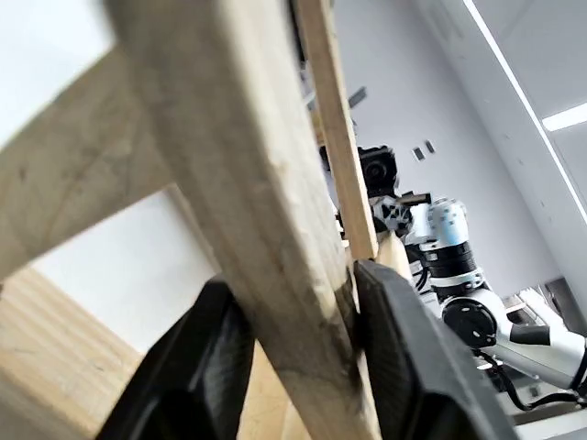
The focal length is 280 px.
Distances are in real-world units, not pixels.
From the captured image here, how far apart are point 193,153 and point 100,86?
1.21 inches

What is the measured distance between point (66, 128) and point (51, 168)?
1.4cm

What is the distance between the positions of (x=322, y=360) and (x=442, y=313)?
0.39 metres

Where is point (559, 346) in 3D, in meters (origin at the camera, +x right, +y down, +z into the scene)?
(0.308, 0.125, 0.329)

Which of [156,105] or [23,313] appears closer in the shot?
[156,105]

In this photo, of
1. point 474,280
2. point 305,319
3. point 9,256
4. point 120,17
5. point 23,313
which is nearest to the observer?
point 120,17

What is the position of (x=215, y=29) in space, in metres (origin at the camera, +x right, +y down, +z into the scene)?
(-0.013, -0.032, 0.042)

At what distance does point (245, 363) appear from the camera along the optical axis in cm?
7.2

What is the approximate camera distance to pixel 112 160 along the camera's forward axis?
7.1cm

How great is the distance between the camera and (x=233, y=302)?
67mm

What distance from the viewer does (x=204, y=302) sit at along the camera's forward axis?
0.219ft

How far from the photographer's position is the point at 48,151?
75 mm

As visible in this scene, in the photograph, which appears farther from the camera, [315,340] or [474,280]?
[474,280]

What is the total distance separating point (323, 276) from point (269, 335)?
22 millimetres

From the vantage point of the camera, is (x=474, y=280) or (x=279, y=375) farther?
(x=474, y=280)

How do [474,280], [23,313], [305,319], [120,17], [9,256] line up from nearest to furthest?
[120,17], [305,319], [9,256], [23,313], [474,280]

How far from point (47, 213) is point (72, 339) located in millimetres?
96

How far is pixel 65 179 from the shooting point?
0.08 metres

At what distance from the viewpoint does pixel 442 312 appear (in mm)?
397

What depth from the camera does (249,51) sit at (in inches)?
1.79

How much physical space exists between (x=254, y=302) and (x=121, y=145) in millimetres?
50

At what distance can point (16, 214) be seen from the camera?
0.286 ft

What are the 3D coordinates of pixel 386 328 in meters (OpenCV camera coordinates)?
(0.018, 0.019, 0.061)
